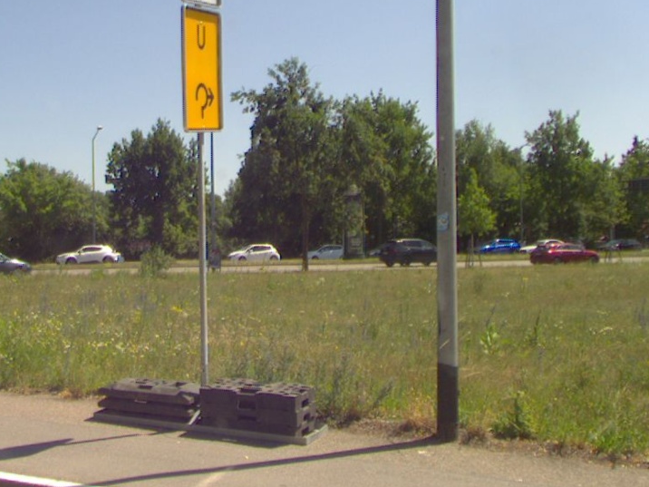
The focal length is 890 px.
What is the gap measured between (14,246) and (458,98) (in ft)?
224

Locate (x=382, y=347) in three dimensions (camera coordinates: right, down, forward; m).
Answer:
(0.74, 1.35, 12.42)

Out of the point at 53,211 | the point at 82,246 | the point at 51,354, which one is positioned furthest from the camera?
the point at 82,246

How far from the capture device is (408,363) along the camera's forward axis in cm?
1037

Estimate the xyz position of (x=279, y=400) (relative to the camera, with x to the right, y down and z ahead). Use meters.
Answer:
(-0.34, 1.10, 6.54)

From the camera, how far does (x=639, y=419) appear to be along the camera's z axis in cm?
736

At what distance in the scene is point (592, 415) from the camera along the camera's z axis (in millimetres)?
6963

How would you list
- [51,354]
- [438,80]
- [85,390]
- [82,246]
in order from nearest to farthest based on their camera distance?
[438,80] < [85,390] < [51,354] < [82,246]

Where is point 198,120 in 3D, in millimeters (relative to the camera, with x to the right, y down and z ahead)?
(-985, -924, 6872)

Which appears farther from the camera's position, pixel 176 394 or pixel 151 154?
pixel 151 154

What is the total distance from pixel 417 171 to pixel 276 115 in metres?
34.0

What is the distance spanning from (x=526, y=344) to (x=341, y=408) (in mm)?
5825

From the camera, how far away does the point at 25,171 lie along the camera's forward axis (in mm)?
64456

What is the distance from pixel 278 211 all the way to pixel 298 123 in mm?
28463

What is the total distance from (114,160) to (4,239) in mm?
12093

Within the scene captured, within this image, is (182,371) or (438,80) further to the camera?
(182,371)

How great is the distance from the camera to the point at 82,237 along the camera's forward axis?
7217cm

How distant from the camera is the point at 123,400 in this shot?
23.2ft

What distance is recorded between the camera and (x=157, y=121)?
6810cm

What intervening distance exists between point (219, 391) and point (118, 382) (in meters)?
1.84

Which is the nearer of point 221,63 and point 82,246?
point 221,63

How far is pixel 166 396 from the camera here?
6.92m

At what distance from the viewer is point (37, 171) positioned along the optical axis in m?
69.3
